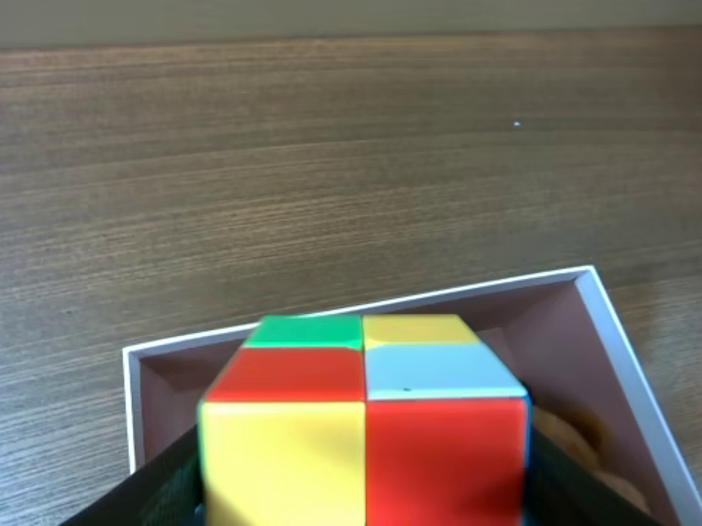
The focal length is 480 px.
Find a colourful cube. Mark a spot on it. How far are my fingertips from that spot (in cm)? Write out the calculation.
Where the fingertips would meet: pixel (365, 432), depth ~ 9.5 cm
Colourful cube: pixel (373, 437), depth ~ 7.2 cm
Forward = object depth - fingertip depth = 7.2 - 9.5 = -2.3 cm
Right of the fingertips ~ 0.2 cm
Down from the fingertips ~ -0.7 cm
Straight-line distance = sqrt(forward**2 + right**2 + down**2) = sqrt((-2.3)**2 + 0.2**2 + (-0.7)**2) = 2.4 cm
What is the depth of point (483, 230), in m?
0.317
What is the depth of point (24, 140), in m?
0.285
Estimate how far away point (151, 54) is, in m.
0.328
